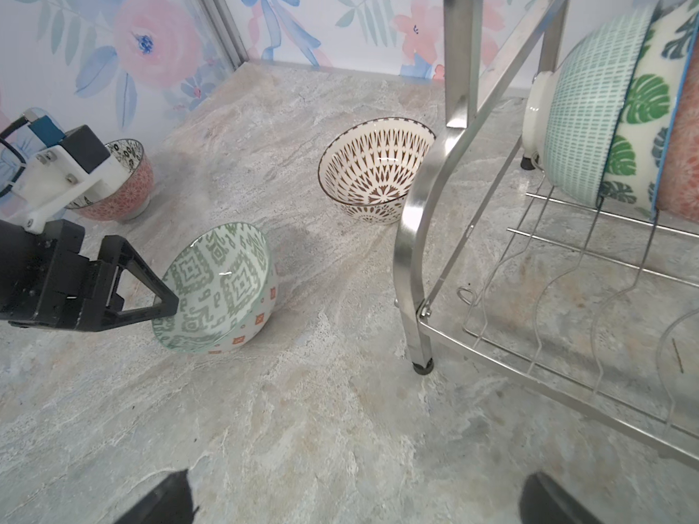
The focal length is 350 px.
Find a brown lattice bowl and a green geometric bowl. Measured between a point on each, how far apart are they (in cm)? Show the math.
Brown lattice bowl: pixel (377, 166), depth ≈ 37.4 cm
Green geometric bowl: pixel (217, 288), depth ≈ 34.4 cm
Offset in the image plane ≈ 20.2 cm
Depth offset = 37.4 - 34.4 = 3.0 cm
Distance = √(offset in the image plane² + depth offset²) = √(20.2² + 3.0²) = 20.4 cm
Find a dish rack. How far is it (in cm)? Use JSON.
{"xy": [416, 197], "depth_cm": 17.1}
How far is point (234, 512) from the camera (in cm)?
25.3
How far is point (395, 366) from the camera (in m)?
0.281
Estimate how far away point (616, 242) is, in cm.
28.9
